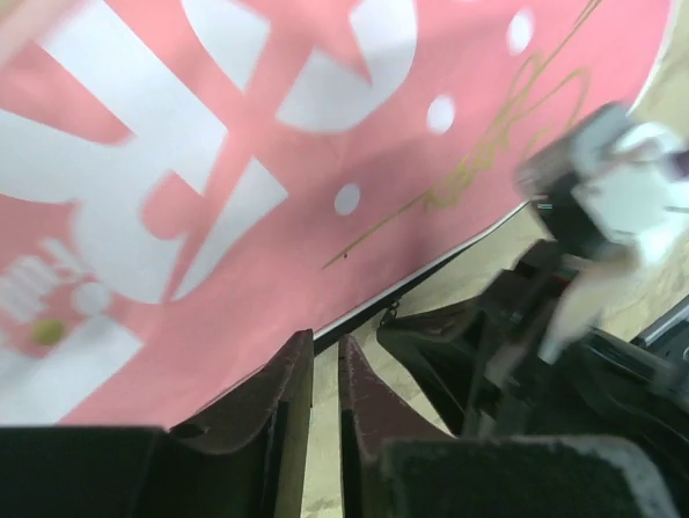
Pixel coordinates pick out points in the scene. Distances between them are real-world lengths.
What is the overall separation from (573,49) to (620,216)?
0.665ft

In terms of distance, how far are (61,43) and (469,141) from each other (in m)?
0.195

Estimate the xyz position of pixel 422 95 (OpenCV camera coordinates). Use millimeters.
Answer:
(39, -83, 229)

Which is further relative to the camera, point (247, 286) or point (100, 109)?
point (247, 286)

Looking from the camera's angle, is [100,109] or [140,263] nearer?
[100,109]

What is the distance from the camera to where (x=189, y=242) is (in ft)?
0.654

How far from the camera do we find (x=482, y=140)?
0.260 metres

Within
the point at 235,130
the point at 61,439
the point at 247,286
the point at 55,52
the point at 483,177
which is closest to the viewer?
the point at 61,439

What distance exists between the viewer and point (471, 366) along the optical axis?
205 millimetres

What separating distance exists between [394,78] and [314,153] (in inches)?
2.12

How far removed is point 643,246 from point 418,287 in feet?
0.552

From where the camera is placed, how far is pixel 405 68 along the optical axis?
21.8 cm

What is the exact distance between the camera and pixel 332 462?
294 mm

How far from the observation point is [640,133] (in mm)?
122

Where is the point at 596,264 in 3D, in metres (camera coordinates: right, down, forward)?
(0.078, 0.002, 0.138)

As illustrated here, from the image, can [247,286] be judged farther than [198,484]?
Yes

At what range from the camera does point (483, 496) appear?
1.21 inches

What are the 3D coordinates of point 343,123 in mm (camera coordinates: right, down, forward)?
(-1, -64, 213)

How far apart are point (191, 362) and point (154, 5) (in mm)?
152

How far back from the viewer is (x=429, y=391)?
0.792ft

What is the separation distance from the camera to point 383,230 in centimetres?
24.6

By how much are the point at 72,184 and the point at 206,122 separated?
0.185 ft

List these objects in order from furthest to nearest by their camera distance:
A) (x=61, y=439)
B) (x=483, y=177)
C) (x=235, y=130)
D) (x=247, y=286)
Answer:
(x=483, y=177) > (x=247, y=286) > (x=235, y=130) > (x=61, y=439)
